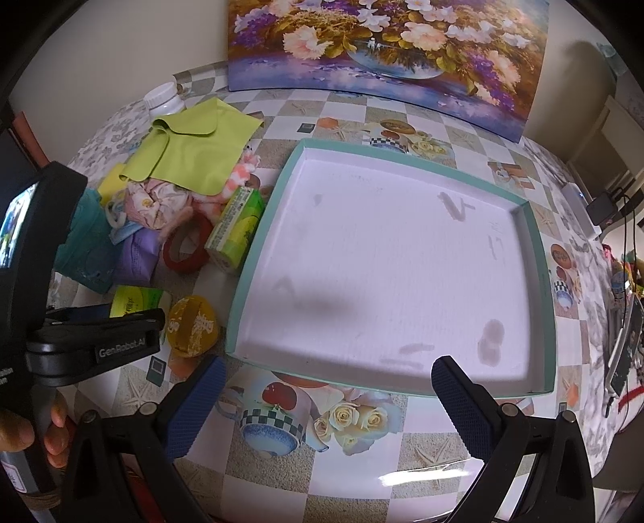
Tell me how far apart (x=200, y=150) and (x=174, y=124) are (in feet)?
0.13

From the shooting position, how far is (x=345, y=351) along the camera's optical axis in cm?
18.8

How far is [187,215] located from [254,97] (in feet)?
1.03

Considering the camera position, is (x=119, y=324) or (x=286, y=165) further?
(x=286, y=165)

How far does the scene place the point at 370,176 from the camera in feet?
0.84

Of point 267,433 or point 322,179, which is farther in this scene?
point 322,179

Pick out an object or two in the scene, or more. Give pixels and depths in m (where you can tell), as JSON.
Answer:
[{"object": "empty white tray", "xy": [386, 262], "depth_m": 0.217}, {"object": "flower painting", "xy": [386, 52]}]

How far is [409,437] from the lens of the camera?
0.16 m

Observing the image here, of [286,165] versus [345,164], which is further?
[345,164]

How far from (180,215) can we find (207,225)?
2.8cm

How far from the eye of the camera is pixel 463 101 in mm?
308

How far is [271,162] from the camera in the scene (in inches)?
10.54

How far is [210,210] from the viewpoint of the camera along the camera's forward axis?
20.5cm

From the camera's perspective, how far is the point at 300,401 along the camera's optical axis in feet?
0.57

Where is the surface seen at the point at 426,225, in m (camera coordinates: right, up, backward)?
(0.102, 0.059, -0.234)

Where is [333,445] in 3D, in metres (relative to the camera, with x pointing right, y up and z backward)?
(0.006, -0.125, -0.161)

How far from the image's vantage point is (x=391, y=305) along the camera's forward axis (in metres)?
0.20

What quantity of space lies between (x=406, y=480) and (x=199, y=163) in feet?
1.08
